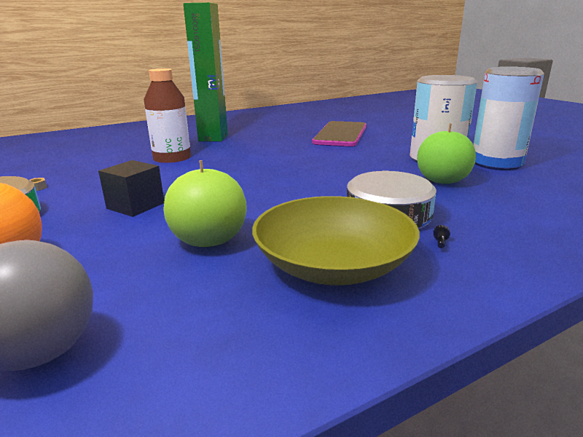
[INFO] depth of the box at 206,70: 669 mm
[INFO] the phone at 339,134 vs the block at 132,187 nearer: the block
[INFO] the ball at 40,303 depth estimate: 221 mm
[INFO] depth of pixel 57,258: 239 mm
[INFO] camera proximity pixel 249,141 vs pixel 372,33: pixel 249,141
